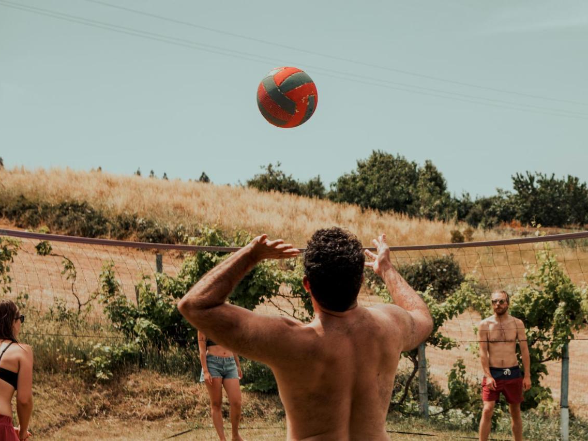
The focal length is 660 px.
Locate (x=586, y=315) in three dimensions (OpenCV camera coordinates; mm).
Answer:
(3878, 1263, 8776)

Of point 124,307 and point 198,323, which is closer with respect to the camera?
point 198,323

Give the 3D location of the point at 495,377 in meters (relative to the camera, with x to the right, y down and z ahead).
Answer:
(2.43, 1.89, 8.00)

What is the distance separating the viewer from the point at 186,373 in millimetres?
10130

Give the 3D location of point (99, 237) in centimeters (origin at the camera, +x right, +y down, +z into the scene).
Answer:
(-613, 52, 2092)

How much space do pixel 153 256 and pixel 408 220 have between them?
1325 cm

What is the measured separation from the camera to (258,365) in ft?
33.6

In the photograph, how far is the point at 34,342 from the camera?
9912 mm

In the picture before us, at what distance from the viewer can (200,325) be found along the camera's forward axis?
241 centimetres

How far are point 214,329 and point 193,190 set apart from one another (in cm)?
2617

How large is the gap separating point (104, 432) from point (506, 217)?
3758 centimetres

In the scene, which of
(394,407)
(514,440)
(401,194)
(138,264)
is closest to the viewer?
(514,440)

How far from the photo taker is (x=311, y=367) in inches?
100

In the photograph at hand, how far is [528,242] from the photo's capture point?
279 inches

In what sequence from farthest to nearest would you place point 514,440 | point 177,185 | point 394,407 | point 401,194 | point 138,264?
point 401,194
point 177,185
point 138,264
point 394,407
point 514,440

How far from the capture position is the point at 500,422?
30.6ft

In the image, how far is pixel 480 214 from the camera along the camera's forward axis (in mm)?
43254

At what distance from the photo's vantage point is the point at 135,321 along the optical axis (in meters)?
10.4

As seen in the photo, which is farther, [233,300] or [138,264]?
[138,264]

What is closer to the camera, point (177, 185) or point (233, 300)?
point (233, 300)

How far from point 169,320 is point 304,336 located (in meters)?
8.14

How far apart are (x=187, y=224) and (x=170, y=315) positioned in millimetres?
11988

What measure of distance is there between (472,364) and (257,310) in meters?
5.54
